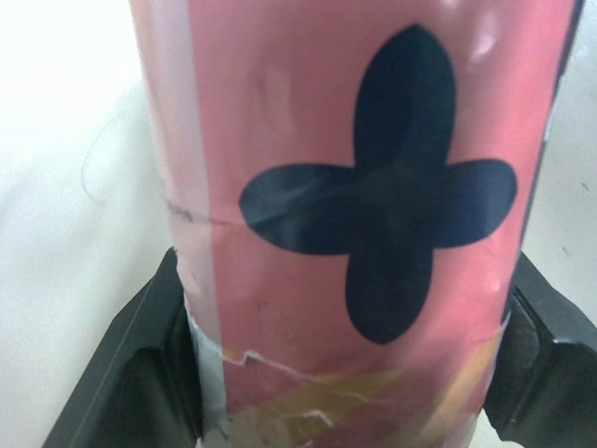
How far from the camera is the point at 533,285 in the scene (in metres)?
0.065

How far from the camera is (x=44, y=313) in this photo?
0.152 metres

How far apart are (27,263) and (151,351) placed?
0.152 metres

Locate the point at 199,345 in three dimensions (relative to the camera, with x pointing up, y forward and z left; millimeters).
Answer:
(-20, 60, 17)

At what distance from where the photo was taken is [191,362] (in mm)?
64

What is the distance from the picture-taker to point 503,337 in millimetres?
64

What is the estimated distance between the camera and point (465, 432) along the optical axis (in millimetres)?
63

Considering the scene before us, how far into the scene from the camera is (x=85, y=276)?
0.159m

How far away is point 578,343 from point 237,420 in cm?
5.5

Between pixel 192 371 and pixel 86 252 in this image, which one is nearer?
pixel 192 371

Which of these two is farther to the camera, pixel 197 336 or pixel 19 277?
pixel 19 277

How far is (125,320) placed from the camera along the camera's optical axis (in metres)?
0.061

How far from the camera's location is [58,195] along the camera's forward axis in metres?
0.190

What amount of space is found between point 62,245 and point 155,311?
0.456 feet

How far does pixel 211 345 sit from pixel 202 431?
0.070 ft

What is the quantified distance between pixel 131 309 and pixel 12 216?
174 millimetres

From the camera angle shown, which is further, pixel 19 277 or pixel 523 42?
pixel 19 277

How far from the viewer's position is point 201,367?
0.201 feet

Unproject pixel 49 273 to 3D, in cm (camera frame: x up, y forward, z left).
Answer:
(-2.2, 16.3, 11.2)

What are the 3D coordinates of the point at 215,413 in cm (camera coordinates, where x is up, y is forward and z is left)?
(-3.2, 6.2, 1.4)
